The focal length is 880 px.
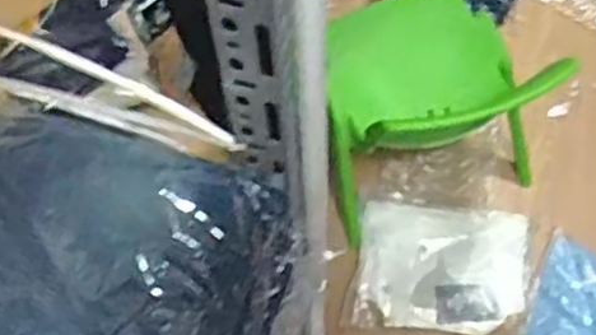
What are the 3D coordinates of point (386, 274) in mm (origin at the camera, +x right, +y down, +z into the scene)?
(157, 190, 1547)

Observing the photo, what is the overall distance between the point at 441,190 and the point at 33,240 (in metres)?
1.199

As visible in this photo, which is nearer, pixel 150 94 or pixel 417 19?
pixel 150 94

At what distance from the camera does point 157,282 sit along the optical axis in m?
0.551

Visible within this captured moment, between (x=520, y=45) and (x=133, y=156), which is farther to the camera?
(x=520, y=45)

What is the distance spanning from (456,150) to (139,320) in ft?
4.044

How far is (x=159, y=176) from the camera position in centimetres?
59.9

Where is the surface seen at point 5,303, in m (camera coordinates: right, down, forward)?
(-0.190, 0.089, 0.561)

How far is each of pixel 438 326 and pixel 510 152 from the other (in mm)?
398

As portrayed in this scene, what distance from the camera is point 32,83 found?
0.647 metres

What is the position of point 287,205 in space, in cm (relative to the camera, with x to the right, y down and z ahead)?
(-0.8, 2.6, 60.2)

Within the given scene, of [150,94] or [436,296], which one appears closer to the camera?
[150,94]

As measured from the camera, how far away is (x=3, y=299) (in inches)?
22.16

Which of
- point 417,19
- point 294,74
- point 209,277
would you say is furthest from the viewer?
point 417,19

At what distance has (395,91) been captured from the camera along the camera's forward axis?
149.0 cm

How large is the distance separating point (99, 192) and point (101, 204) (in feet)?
0.035

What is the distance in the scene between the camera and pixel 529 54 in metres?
1.808

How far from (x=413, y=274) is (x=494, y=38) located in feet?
1.436

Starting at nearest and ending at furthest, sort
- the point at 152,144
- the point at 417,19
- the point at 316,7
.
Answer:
the point at 316,7
the point at 152,144
the point at 417,19

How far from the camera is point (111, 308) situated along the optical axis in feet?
1.797

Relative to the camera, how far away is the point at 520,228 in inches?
62.74

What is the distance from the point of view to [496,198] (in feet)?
5.301

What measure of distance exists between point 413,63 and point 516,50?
1.283 ft
